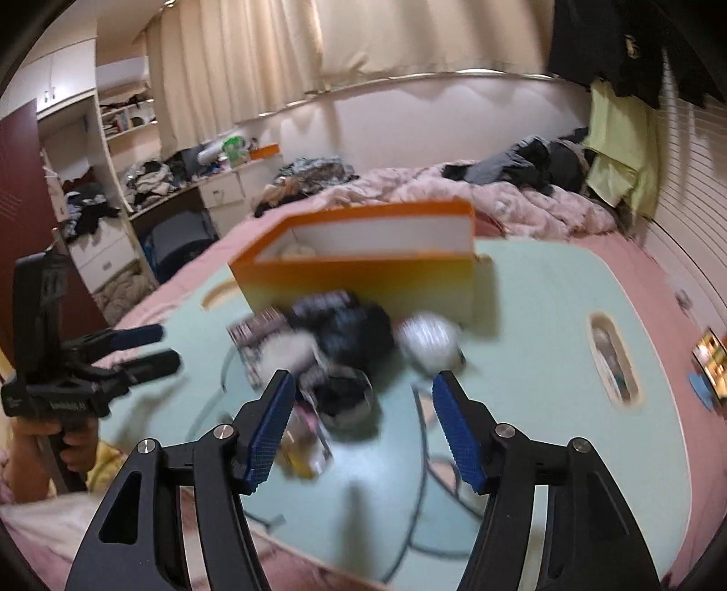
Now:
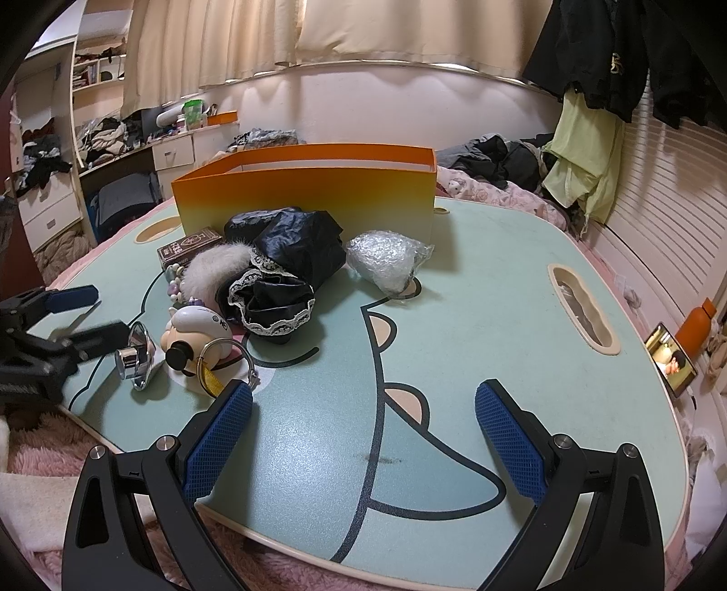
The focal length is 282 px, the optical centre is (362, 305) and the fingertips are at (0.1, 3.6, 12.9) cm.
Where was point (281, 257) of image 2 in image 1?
[341, 354]
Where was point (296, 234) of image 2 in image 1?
[351, 335]
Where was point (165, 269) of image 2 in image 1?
[238, 349]
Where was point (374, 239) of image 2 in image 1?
[419, 324]
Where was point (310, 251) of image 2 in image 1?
[364, 346]
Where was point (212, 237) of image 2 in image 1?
[277, 318]
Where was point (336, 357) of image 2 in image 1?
[391, 433]
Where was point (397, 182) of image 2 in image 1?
[436, 268]
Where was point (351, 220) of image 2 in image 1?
[400, 298]
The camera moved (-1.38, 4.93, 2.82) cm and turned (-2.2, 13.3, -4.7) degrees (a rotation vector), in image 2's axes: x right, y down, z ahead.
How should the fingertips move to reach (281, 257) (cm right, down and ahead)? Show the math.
Same point in image 1: (341, 354)
Lens distortion: small
Without the rotation = (341, 354) rotated by (2.2, -13.3, 4.7) degrees = (269, 340)
Shift in y = 340 - 257 = 83 px
Pixels from centre = 340 - 305 = 35 px
Depth = (focal length * move down - pixels from centre * move ahead) / shift = (282 * 4.93 - 35 * 2.82) / 83 = (1390.26 - 98.7) / 83 = 1291.56 / 83 = 15.6 cm
Right of the camera: about -4.6 cm
Down from the camera: about -2.7 cm
Offset = (right, down, depth) - fingertips = (-4.6, -2.7, 15.6) - (0.1, 3.6, 12.9) = (-4.7, -6.3, 2.7) cm
If I closed now, would that point be between the fingertips? no
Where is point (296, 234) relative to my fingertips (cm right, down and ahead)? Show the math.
Same point in image 1: (351, 335)
Lens distortion: small
Without the rotation = (351, 335) rotated by (2.2, -13.3, 4.7) degrees = (282, 321)
Shift in y = 321 - 234 = 87 px
Pixels from centre = 321 - 305 = 16 px
Depth = (focal length * move down - pixels from centre * move ahead) / shift = (282 * 4.93 - 16 * 2.82) / 87 = (1390.26 - 45.12) / 87 = 1345.14 / 87 = 15.5 cm
Right of the camera: about -3.7 cm
Down from the camera: about -4.0 cm
Offset = (right, down, depth) - fingertips = (-3.7, -4.0, 15.5) - (0.1, 3.6, 12.9) = (-3.8, -7.6, 2.6) cm
If I closed now, would that point be between the fingertips? no
